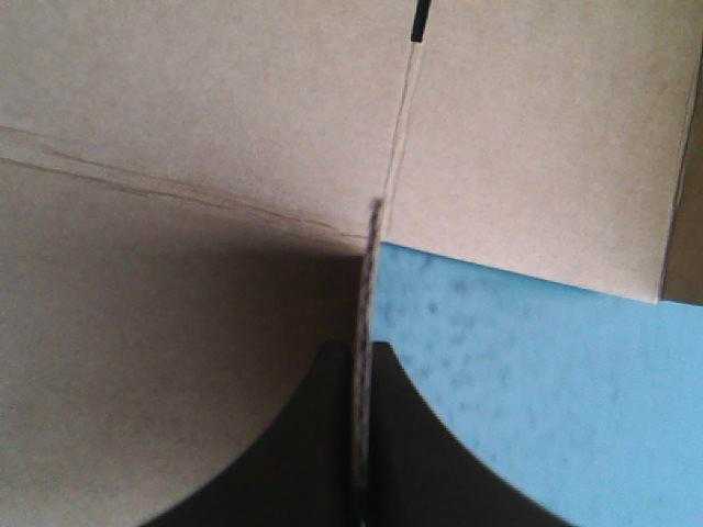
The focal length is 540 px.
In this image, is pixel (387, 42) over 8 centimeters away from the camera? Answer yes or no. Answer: Yes.
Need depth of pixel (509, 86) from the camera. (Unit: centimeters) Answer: Approx. 18.0 centimeters.
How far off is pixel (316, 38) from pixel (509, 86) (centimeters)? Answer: Approx. 6.6 centimeters.
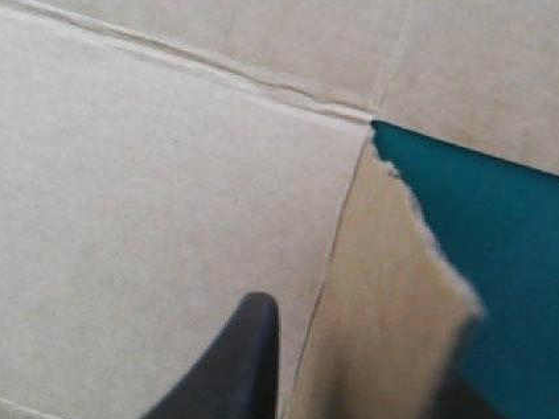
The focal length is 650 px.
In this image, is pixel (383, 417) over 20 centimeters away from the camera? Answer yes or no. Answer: No.
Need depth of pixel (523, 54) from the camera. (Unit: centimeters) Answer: Approx. 12.7 centimeters.
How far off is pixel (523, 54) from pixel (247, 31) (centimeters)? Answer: Approx. 5.8 centimeters.
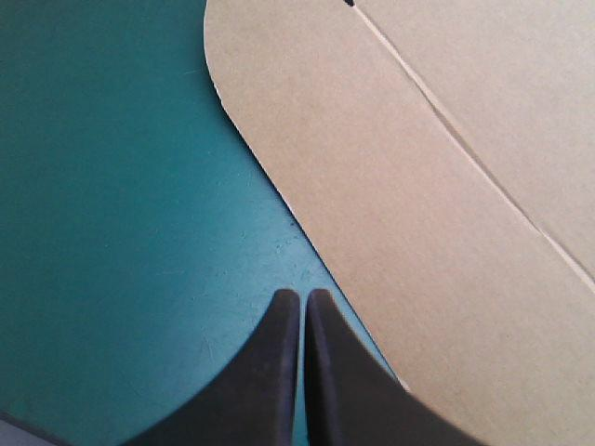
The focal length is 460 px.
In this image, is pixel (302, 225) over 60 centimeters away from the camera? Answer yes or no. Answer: No.
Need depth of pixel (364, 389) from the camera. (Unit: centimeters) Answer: Approx. 7.5 centimeters.
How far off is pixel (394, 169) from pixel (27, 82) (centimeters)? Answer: Approx. 24.1 centimeters.
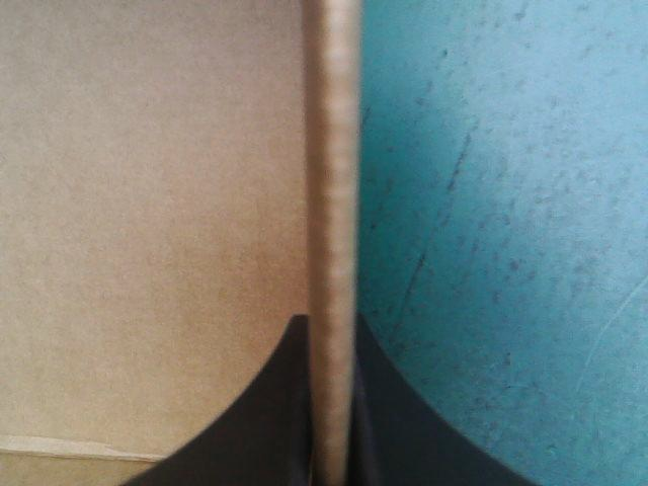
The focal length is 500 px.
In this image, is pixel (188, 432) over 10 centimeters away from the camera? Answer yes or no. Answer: Yes.
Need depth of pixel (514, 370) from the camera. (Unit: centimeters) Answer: Approx. 20.5 centimeters.
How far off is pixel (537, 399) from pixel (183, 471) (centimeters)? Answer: Approx. 18.0 centimeters.
